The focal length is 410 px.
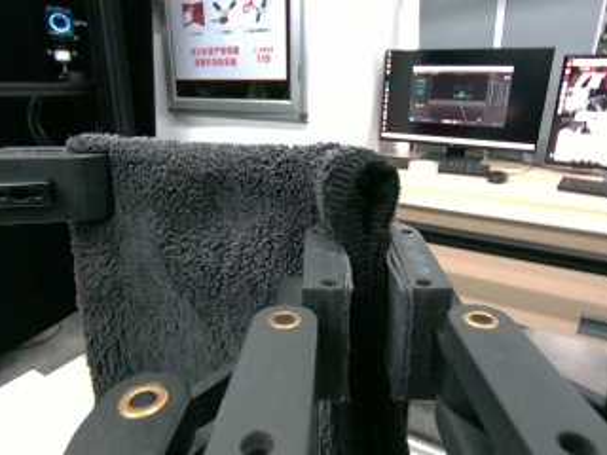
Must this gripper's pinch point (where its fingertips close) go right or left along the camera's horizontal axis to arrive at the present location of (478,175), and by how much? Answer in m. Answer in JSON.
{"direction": "right", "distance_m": 0.604}

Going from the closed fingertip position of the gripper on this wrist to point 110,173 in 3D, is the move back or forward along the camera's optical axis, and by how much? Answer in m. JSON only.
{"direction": "forward", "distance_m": 0.047}

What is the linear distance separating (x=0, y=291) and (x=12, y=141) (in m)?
0.536

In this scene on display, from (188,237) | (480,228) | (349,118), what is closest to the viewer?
(188,237)

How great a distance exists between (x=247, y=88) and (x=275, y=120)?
0.516 feet

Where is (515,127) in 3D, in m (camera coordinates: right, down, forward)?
(0.778, -0.366, 1.471)

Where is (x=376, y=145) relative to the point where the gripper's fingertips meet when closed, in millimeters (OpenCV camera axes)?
(303, -362, 1652)

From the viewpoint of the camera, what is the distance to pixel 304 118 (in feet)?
4.635

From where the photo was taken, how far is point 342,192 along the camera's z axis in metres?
0.088

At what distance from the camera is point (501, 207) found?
117.5cm

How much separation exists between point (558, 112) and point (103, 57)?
153.7 centimetres

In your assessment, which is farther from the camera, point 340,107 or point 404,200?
point 340,107

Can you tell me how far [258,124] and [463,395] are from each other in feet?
5.009

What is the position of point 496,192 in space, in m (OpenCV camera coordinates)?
(0.598, -0.109, 1.246)

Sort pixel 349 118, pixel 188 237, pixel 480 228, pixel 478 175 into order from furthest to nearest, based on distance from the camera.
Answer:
pixel 349 118 → pixel 478 175 → pixel 480 228 → pixel 188 237

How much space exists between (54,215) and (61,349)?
1.870m

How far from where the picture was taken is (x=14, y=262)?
4.966 ft

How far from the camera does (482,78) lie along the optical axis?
148.7 centimetres

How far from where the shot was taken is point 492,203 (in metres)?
1.186

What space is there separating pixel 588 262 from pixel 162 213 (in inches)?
37.39

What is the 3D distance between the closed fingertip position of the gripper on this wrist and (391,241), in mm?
20

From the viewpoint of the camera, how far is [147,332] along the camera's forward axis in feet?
0.509

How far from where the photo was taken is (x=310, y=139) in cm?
143.9

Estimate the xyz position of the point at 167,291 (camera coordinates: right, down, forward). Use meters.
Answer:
(-0.045, 0.021, 0.141)

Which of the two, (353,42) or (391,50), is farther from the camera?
(391,50)

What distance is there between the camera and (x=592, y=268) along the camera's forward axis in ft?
2.718

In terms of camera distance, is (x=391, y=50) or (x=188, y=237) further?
(x=391, y=50)
